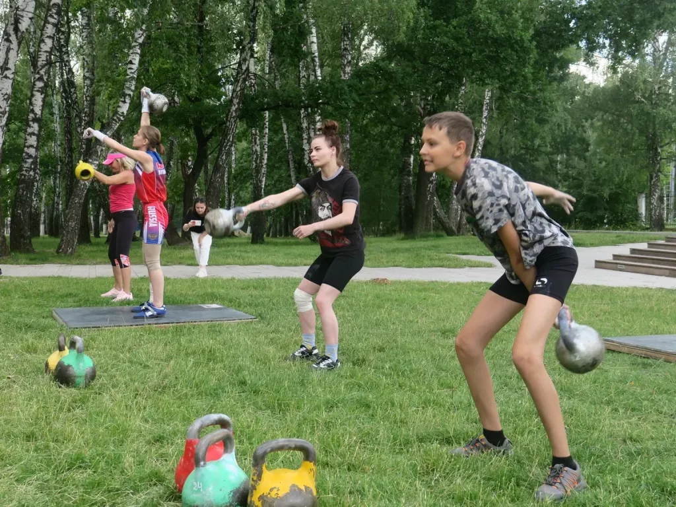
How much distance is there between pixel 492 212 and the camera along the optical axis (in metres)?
3.12

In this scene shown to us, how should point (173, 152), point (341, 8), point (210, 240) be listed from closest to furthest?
point (210, 240), point (341, 8), point (173, 152)

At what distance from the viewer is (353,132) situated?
3575 cm

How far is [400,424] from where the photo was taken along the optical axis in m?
4.01

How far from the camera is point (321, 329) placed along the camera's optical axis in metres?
7.42

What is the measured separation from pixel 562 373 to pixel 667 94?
1556 inches

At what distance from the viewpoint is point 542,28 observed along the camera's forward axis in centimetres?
2575

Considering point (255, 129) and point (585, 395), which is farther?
point (255, 129)

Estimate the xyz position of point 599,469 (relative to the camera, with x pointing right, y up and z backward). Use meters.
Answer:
(1.35, -1.12, -3.40)

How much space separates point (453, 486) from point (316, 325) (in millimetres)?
4602

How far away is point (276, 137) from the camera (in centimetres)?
4003

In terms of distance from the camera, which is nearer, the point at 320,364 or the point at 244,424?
the point at 244,424

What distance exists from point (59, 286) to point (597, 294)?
29.1ft

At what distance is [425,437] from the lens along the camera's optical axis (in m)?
3.83

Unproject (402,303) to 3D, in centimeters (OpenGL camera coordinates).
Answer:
(94, -72, -953)

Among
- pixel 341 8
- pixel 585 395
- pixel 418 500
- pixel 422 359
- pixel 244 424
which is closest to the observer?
pixel 418 500

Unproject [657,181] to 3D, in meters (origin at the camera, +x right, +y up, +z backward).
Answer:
(20.36, 4.57, -41.84)

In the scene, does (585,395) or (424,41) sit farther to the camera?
(424,41)

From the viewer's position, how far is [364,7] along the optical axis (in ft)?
62.3

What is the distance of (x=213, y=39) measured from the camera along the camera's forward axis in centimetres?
2245

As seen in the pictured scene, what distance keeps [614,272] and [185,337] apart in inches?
499

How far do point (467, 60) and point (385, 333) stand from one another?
18723 millimetres

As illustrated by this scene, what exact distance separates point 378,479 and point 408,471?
214 millimetres
